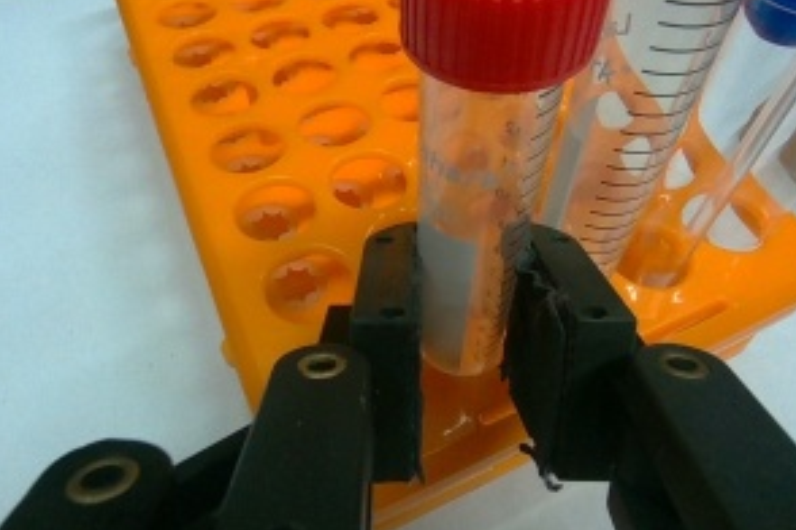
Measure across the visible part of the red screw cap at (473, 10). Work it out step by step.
Actual size ≈ 1.5 cm
Opposite edges: (402, 10), (602, 10)
Apparent size = 602 - 402 = 200 px
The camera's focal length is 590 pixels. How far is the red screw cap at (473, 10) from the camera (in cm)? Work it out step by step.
Depth = focal length × actual size / apparent size = 590 × 1.5 / 200 = 4.4 cm
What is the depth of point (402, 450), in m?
0.081
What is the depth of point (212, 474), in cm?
6.8
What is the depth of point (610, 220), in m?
0.084
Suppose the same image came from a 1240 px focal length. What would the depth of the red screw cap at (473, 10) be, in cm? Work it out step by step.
Depth = focal length × actual size / apparent size = 1240 × 1.5 / 200 = 9.3 cm
